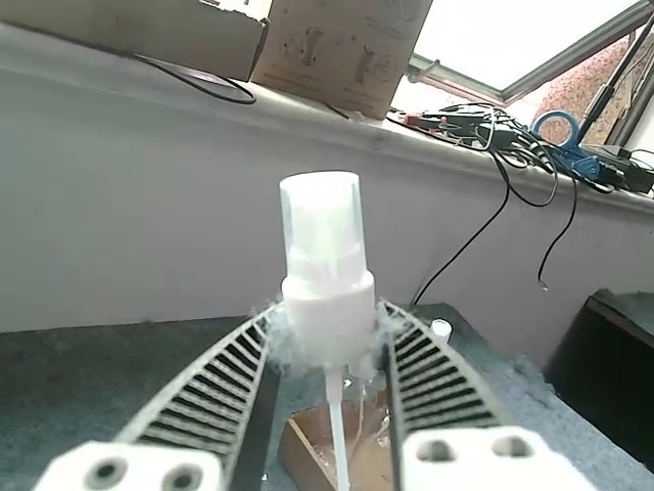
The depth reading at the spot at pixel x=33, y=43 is 0.365 metres.
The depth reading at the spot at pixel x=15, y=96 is 0.413 metres.
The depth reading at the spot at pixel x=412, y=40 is 0.571 metres.
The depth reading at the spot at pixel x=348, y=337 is 0.114 metres.
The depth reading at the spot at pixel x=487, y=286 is 0.922 metres.
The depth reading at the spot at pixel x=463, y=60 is 1.013 metres.
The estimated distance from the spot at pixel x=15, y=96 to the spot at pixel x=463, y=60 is 0.874 metres.
